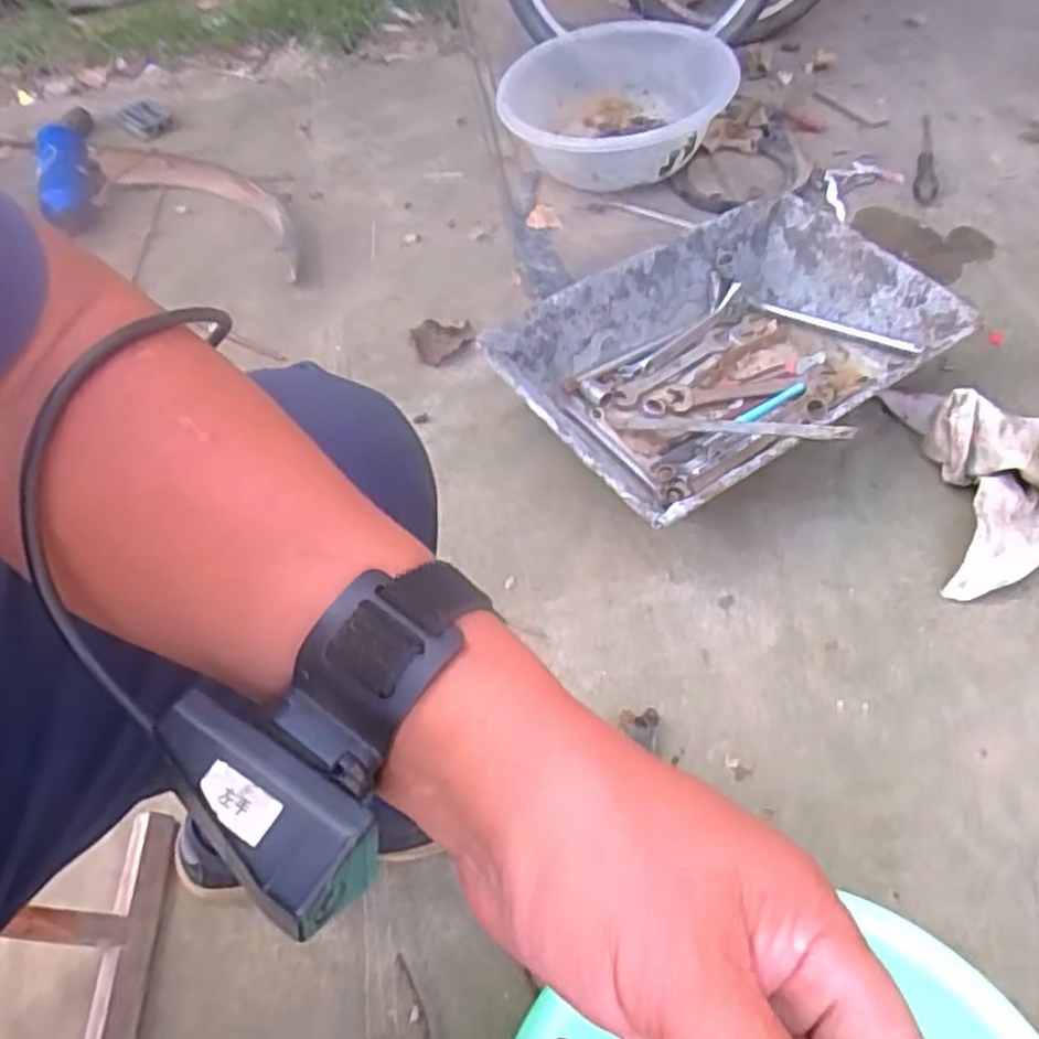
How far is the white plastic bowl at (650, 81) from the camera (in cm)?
119.3
